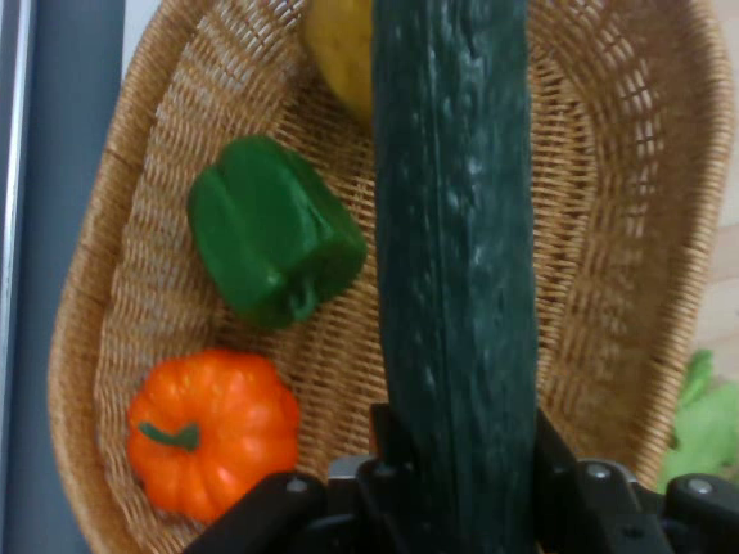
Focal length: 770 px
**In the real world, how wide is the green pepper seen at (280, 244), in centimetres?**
7.0 cm.

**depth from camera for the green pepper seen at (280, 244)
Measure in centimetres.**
34.0 cm.

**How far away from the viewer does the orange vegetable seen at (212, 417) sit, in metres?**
0.348 m.

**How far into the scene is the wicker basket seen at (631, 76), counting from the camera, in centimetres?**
34.9 cm.

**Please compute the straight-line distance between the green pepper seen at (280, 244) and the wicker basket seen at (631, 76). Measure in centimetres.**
17.3 cm.

